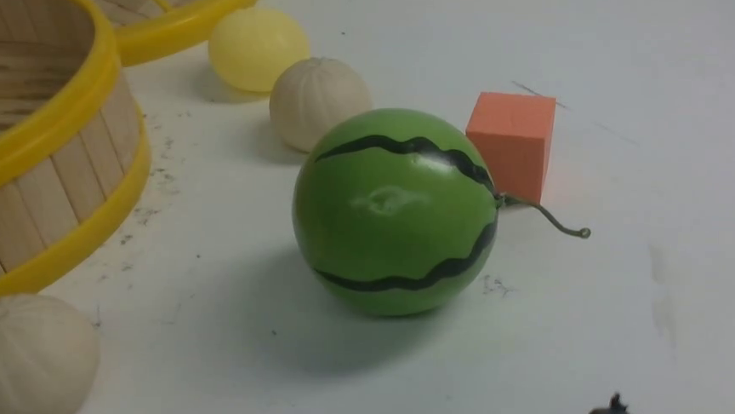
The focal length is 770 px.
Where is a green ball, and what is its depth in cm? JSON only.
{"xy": [395, 206], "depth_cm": 24.7}
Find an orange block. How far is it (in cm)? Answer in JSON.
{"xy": [509, 131], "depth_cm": 31.7}
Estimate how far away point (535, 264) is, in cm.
31.2
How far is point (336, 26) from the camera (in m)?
0.476
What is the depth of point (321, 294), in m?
0.309
